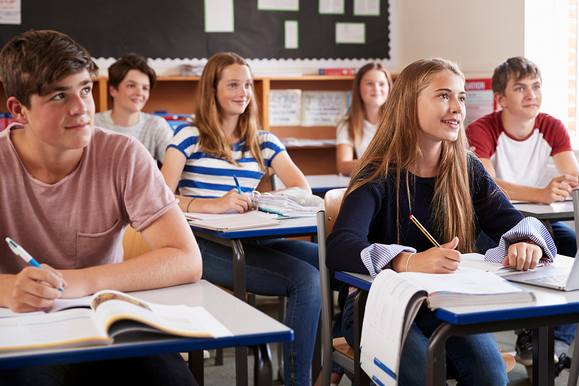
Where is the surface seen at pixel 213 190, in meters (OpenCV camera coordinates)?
(-0.35, -0.01, 2.68)

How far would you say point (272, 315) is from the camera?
332cm

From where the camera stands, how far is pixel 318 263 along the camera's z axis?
2389mm

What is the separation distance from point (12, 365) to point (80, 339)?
0.31ft

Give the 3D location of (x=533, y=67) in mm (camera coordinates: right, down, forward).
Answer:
(1212, -623, 2844)

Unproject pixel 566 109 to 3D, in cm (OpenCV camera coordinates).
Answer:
(178, -54, 368)

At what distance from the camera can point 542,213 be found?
2305 mm

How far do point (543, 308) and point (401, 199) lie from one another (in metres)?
0.65

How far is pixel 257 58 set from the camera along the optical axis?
4688 mm

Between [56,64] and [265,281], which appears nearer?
[56,64]

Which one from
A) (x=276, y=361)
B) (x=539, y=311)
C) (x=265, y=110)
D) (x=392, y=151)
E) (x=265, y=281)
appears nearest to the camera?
(x=539, y=311)

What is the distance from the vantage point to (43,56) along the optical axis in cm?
121

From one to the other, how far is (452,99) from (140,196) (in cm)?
94

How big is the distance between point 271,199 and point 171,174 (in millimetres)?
537

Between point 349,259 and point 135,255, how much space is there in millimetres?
587

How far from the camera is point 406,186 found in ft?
5.48

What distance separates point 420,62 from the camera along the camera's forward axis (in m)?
1.73

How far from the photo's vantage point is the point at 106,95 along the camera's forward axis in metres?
4.25

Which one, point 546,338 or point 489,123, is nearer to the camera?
point 546,338

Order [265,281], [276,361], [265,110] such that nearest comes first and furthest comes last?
[265,281], [276,361], [265,110]

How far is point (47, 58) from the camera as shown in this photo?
3.99 ft

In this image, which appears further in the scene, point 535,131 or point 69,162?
point 535,131

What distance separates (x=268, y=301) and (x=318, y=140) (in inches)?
72.6
